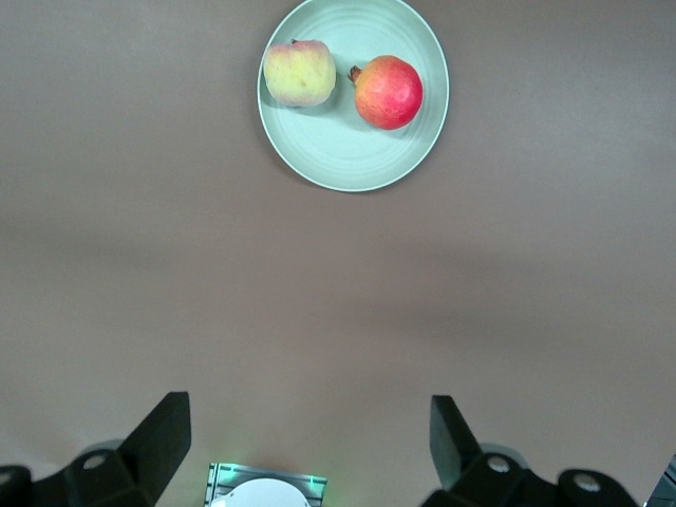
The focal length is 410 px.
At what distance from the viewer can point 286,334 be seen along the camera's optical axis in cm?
59.7

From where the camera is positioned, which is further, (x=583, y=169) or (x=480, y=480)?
(x=583, y=169)

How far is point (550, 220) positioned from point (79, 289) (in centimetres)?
65.9

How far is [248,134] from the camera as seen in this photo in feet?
1.68

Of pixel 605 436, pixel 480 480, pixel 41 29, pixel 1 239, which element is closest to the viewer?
pixel 480 480

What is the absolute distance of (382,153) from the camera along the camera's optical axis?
0.52m

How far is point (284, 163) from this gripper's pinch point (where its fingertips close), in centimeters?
40.5

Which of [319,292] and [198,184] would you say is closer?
[198,184]

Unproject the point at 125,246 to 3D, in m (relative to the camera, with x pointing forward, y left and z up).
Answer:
(0.549, 0.291, 0.012)

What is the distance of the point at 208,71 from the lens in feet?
1.60

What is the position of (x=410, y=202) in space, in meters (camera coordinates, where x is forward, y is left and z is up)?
(0.543, -0.092, 0.070)

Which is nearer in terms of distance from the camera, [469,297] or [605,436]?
[469,297]

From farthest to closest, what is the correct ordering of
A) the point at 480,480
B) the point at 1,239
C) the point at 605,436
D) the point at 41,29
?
1. the point at 605,436
2. the point at 1,239
3. the point at 41,29
4. the point at 480,480

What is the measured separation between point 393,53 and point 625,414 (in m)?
0.67

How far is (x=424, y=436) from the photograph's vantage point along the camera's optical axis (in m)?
0.66

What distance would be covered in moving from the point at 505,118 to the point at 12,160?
2.055 ft

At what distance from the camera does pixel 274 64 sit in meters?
0.43

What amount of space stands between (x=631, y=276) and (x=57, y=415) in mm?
886

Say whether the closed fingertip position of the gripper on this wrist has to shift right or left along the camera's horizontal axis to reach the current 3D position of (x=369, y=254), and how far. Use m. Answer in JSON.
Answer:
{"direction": "right", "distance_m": 0.050}

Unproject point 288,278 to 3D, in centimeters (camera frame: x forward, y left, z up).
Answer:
(57.0, 7.2, -3.2)

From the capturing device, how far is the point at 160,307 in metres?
0.58

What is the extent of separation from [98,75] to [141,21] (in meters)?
0.08

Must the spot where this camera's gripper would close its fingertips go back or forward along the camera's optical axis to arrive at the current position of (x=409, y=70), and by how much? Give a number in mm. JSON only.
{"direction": "forward", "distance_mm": 274}

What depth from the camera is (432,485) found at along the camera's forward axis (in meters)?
0.69

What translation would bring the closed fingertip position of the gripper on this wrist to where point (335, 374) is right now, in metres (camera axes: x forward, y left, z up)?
(0.456, -0.003, -0.121)

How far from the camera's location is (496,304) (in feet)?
1.94

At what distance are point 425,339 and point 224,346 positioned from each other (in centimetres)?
29.6
